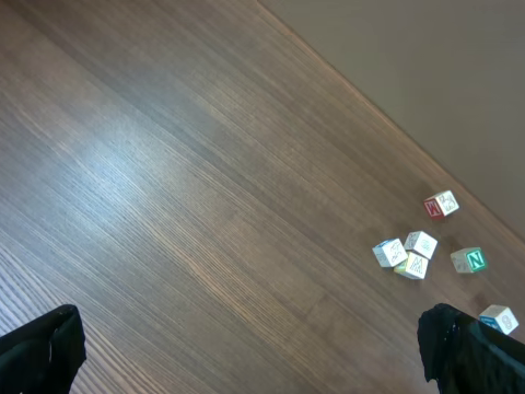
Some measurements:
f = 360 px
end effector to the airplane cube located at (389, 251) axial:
13 inches
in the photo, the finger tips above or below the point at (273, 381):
above
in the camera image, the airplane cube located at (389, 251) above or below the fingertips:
above
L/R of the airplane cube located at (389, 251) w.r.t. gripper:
right
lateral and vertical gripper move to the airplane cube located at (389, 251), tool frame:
right: 7 inches and down: 8 inches
